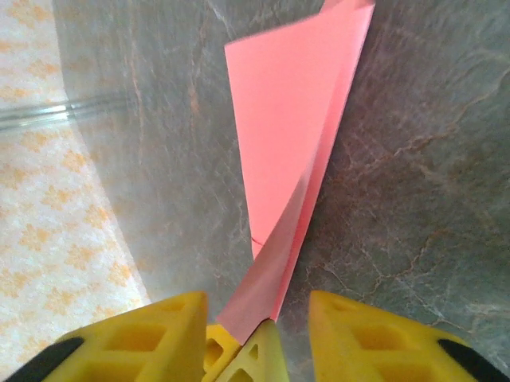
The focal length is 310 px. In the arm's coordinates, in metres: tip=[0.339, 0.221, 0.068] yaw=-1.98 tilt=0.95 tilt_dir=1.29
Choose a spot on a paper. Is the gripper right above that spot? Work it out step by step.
Paper: at (291, 72)
Where the gripper would land: (367, 239)
Offset right in the picture: about -0.046 m
Offset up in the picture: about 0.054 m
Picture right, in the arm's axes = (cos(yaw), sin(yaw)) = (cos(-1.98), sin(-1.98)) = (-0.398, -0.917)
Picture up, in the arm's axes = (-sin(yaw), cos(yaw)) = (0.917, -0.398)
Move = offset right * picture right + offset up * picture up = -0.046 * (-0.398, -0.917) + 0.054 * (0.917, -0.398) = (0.068, 0.021) m
New position = tip + move = (0.339, 0.221) + (0.068, 0.021) = (0.407, 0.242) m
Length of the move = sqrt(0.068^2 + 0.021^2) = 0.071 m
Lined up (within 0.02 m)? 0.071 >= 0.02, so no
